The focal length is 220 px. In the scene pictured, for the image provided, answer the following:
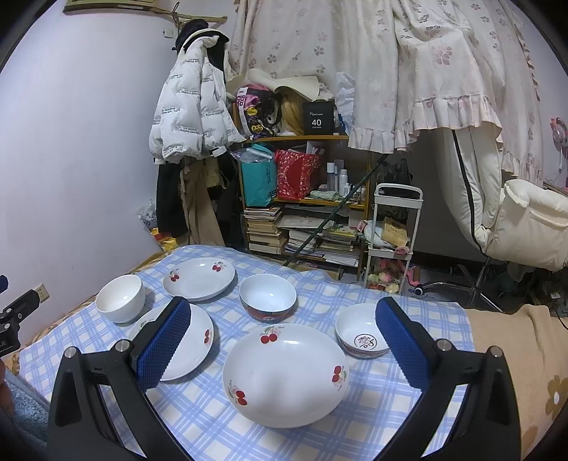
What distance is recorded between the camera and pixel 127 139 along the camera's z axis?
1.001 meters

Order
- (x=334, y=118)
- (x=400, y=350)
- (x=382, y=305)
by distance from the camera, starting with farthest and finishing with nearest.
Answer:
1. (x=334, y=118)
2. (x=382, y=305)
3. (x=400, y=350)

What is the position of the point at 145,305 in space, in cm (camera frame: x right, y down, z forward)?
(-32.7, 16.7, 42.4)

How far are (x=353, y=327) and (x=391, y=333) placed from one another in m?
0.315

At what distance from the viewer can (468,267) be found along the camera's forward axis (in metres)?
1.025

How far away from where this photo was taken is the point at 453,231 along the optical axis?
1.045m

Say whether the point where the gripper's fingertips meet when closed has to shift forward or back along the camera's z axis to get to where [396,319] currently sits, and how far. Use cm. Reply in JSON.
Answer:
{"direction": "back", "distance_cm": 4.7}

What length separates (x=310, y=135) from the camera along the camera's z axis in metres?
0.957

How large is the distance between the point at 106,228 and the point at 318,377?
1.339 m

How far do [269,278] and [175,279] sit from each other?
258 millimetres

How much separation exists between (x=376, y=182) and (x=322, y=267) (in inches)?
21.68

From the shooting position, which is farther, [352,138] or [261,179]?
[261,179]

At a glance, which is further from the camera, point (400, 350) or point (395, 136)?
point (395, 136)

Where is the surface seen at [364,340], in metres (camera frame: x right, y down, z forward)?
(0.144, 0.187, 0.340)

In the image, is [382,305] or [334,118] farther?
[334,118]

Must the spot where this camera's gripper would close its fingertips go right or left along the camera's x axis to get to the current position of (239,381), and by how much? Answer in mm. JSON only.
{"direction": "left", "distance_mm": 68}

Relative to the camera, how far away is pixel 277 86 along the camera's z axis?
864 mm

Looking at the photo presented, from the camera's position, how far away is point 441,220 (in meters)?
1.063

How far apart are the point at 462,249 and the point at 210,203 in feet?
5.207

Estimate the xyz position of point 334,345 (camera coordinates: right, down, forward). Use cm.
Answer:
(8.2, 17.5, 31.1)

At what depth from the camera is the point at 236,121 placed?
1.028m

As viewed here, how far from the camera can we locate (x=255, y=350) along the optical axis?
32.9 centimetres

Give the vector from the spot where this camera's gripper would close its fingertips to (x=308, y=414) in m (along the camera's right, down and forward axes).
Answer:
(0.033, 0.209, 0.095)

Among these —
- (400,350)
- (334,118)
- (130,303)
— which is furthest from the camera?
(334,118)

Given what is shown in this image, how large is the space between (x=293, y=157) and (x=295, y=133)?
142 mm

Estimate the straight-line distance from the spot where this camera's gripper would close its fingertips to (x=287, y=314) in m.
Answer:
0.309

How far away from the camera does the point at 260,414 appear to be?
0.224 meters
